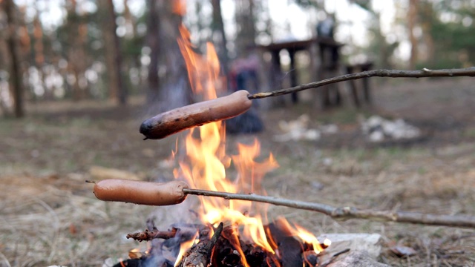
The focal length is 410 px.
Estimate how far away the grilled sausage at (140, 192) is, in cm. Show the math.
Endpoints: (93, 191), (187, 194)
Physical size ≈ 35.1 cm
Size in pixels = √((187 - 93)² + (194 - 191)²) = 94 px
Depth = focal length · physical size / size in pixels = 410 · 35.1 / 94 = 153.1 cm
